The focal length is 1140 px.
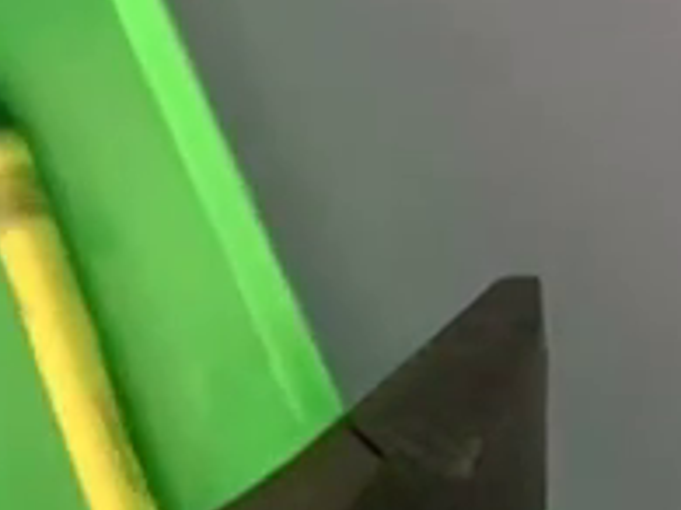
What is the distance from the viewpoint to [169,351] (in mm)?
174

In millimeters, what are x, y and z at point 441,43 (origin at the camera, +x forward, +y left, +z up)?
(169, -15, 32)

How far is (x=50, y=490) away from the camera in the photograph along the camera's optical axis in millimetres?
177

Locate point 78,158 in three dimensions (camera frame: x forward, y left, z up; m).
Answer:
(0.177, 0.037, 0.015)

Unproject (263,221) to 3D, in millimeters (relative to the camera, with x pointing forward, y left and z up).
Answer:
(173, 10, 5)

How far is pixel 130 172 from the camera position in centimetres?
17.5

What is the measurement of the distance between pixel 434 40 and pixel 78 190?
0.06m

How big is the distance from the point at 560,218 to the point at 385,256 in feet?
0.09

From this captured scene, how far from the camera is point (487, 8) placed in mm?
168

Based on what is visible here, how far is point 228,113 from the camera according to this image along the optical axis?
17.4 cm

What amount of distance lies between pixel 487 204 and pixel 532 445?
79 mm

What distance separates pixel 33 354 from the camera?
177mm

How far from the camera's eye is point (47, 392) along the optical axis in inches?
6.96

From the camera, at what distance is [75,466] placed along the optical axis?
17.6 cm

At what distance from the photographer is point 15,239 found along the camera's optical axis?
169 millimetres

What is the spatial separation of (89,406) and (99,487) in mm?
11
